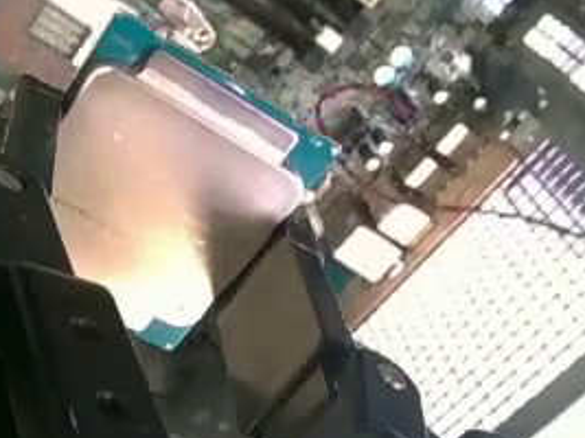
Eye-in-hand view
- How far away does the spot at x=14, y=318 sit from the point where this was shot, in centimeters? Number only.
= 8.1
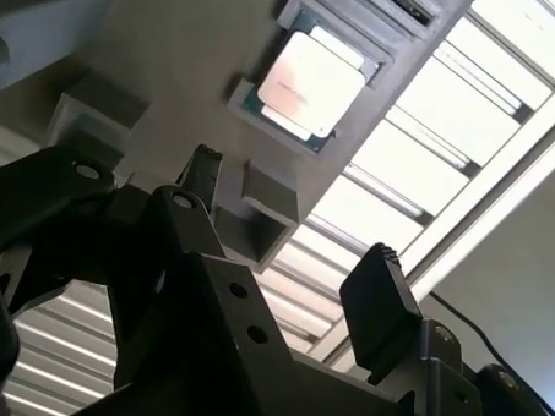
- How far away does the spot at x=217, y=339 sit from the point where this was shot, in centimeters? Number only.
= 7.5
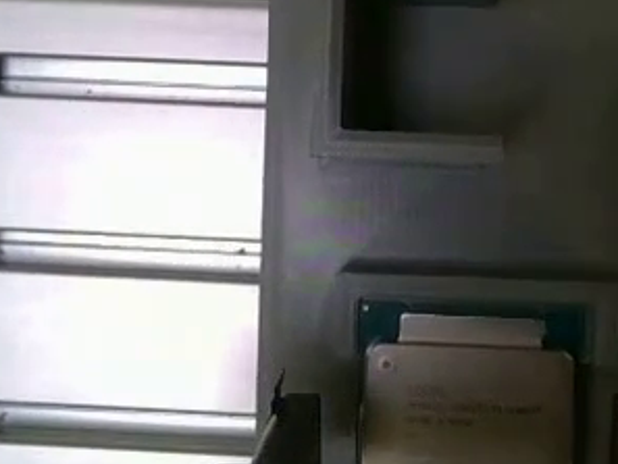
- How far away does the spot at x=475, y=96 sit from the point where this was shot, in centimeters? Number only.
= 17.1
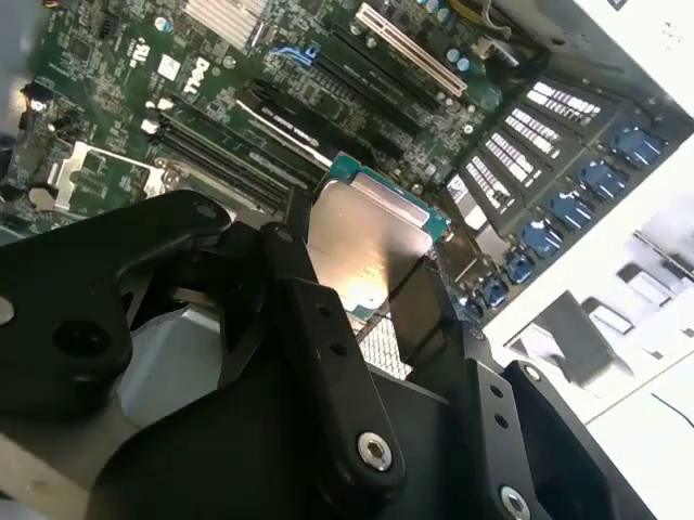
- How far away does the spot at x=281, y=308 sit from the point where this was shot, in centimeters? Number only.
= 8.7
